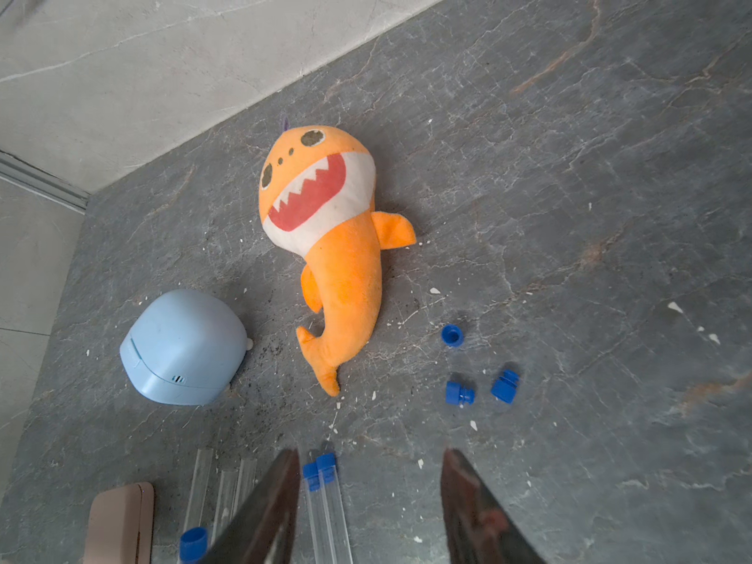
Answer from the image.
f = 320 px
What's the distance to the blue stopper near column 504, row 390 from the camera position?

22.6 cm.

Sideways and up-down adjustment to point the claw at the orange shark plush toy near column 322, row 220?

4.4 cm to the left; 1.5 cm up.

Does the blue stopper near column 504, row 390 lie on the left-hand or right-hand side of the gripper?

Right.

After a 9.1 cm push forward along its pointing axis, is the end effector still shy of the orange shark plush toy near column 322, row 220? (Y/N)

Y.

